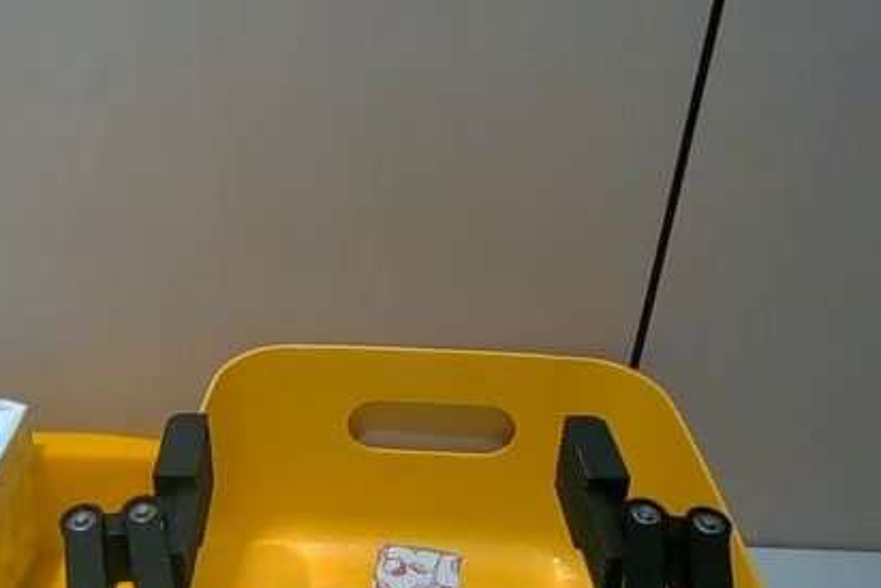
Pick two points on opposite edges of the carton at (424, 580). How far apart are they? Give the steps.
Physical size ≈ 3.6 cm
Edges: (371, 580), (458, 580)
Size in pixels = 458 − 371 = 87 px
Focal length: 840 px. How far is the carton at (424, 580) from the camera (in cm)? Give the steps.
Distance = focal length × physical size ÷ size in pixels = 840 × 3.6 ÷ 87 = 34.8 cm
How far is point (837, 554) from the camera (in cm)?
43.9
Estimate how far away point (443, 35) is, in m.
0.32
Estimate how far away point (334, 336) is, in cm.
39.1
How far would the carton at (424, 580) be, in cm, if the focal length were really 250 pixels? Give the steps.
Distance = focal length × physical size ÷ size in pixels = 250 × 3.6 ÷ 87 = 10.3 cm
